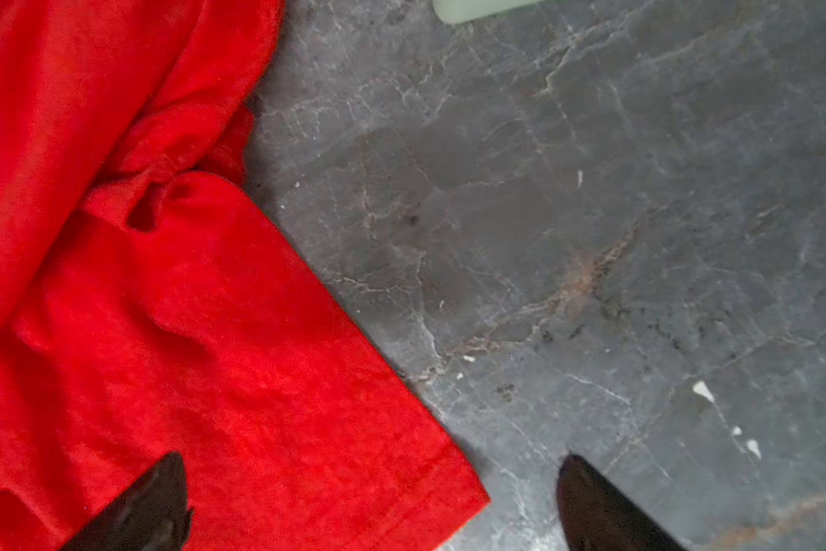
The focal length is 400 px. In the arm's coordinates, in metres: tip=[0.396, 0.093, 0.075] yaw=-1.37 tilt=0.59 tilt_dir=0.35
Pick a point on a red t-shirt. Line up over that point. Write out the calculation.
Red t-shirt: at (77, 314)
Spot straight below the gripper: (385, 400)
Gap right in the image ≈ -0.124 m
Gap up in the image ≈ 0.030 m
Image right, in the arm's axes = (cos(yaw), sin(yaw)) = (cos(-1.37), sin(-1.37)) = (0.199, -0.980)
Image up, in the arm's axes = (-sin(yaw), cos(yaw)) = (0.980, 0.199)
Move = gap right × image right + gap up × image up = -0.124 × (0.199, -0.980) + 0.030 × (0.980, 0.199) = (0.005, 0.127) m
New position = tip + move = (0.396, 0.093) + (0.005, 0.127) = (0.401, 0.220) m
Length of the move = √(0.005² + 0.127²) = 0.127 m
Lined up to begin with (within 0.02 m)? 0.127 ≥ 0.02, so no
